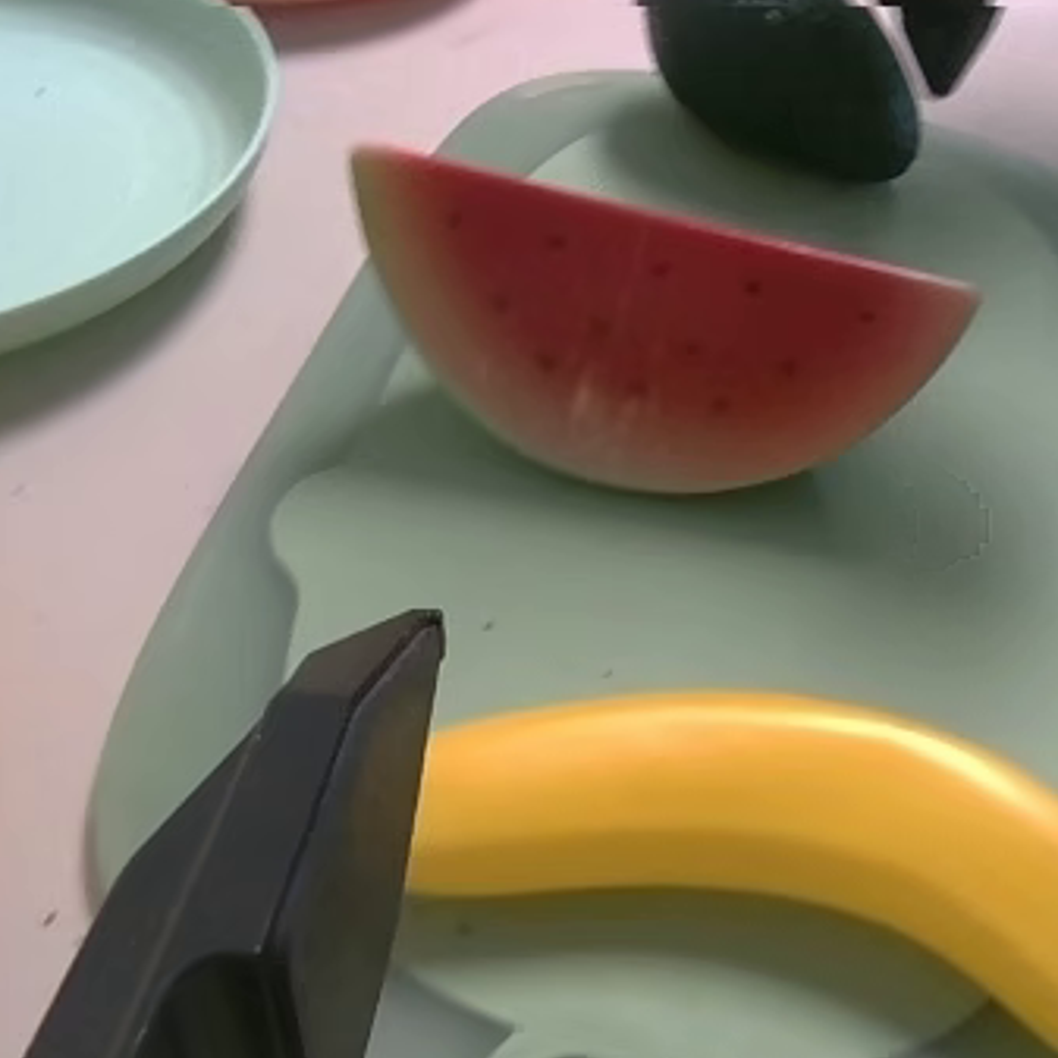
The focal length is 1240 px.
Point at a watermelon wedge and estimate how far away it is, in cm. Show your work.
Pixel: (648, 353)
Edge pixels: (386, 287), (896, 410)
Size in pixels = sqrt((896 - 386)^2 + (410 - 287)^2) = 525 px
Physical size: about 11.0 cm
Depth = focal length * physical size / size in pixels = 1240 * 11.0 / 525 = 26.0 cm
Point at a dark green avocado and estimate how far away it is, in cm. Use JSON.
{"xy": [767, 54], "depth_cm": 35.3}
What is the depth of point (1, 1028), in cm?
20.7
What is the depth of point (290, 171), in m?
0.357
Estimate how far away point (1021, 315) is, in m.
0.344
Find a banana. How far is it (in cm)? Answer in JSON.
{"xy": [858, 811], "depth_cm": 20.9}
